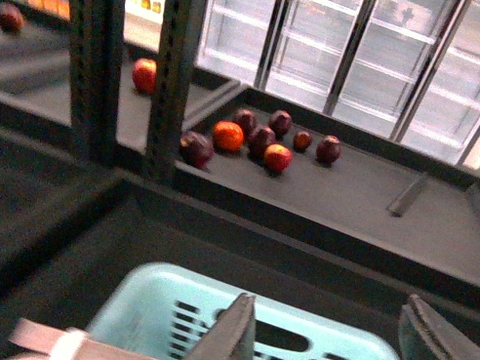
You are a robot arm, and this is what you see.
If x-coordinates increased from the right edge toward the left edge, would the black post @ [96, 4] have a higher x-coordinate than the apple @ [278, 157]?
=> yes
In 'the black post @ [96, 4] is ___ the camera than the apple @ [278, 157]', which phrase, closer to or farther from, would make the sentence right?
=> closer to
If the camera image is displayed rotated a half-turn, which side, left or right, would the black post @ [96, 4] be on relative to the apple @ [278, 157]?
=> right
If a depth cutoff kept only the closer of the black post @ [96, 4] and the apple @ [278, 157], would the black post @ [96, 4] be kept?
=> yes
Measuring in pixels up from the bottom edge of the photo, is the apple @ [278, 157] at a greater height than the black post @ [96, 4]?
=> no
